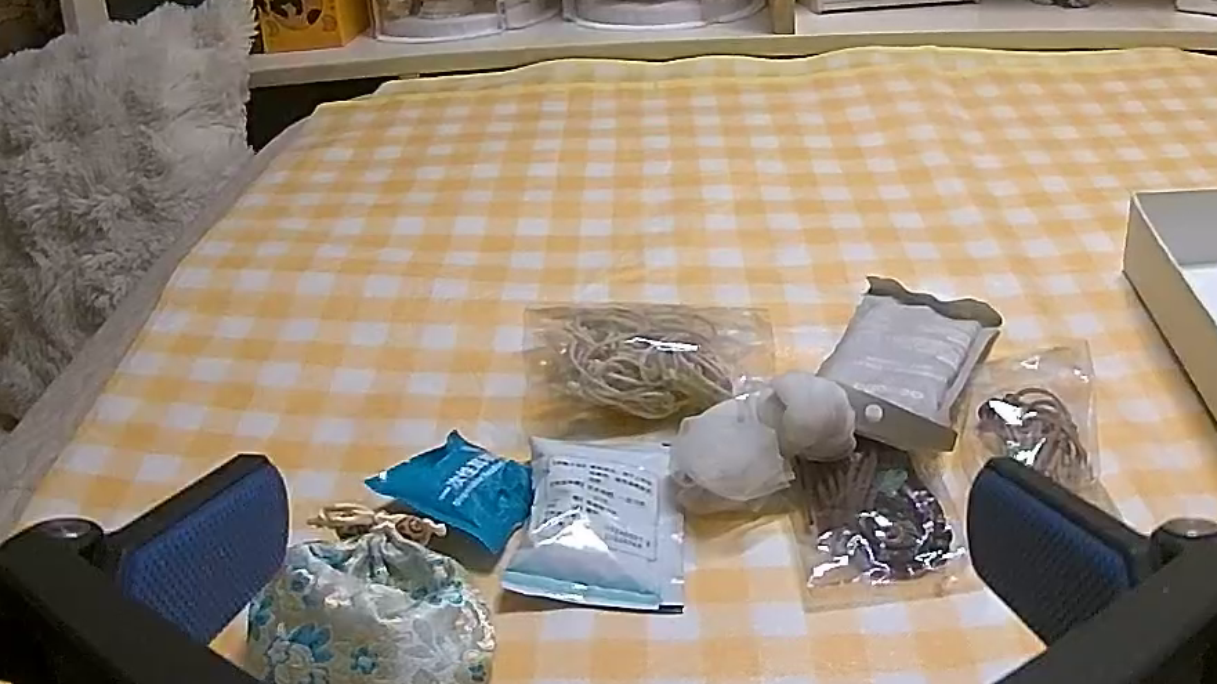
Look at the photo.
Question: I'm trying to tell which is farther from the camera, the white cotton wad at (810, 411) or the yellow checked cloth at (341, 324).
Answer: yellow checked cloth

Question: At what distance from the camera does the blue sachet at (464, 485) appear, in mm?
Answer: 408

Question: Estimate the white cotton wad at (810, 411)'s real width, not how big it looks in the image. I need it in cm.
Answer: 3.8

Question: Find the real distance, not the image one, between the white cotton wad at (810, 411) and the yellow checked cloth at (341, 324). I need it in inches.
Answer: 10.5

